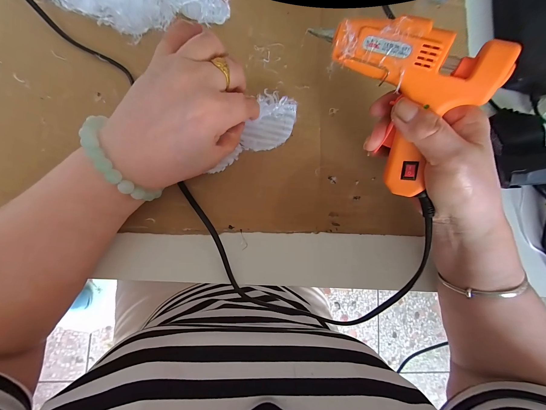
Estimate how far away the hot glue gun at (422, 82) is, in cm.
17.5
